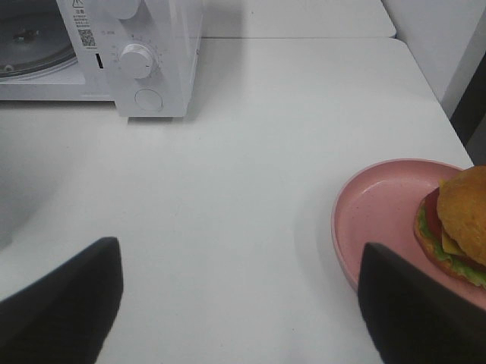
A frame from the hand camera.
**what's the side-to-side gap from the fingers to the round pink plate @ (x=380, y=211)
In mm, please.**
152 millimetres to the right.

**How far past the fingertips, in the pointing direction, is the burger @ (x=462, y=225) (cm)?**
18.2 centimetres forward.

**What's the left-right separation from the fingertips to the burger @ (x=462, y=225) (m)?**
That's 0.190 metres to the right.

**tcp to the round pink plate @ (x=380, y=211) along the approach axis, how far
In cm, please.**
Estimated 26.2 centimetres.

